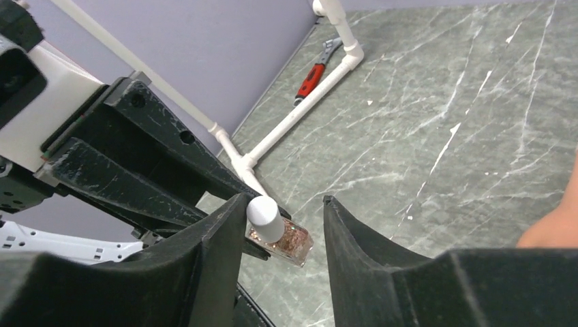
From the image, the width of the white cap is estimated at 1.4 cm.
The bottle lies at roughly 15.8 cm from the camera.
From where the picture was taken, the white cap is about 14.6 cm away.
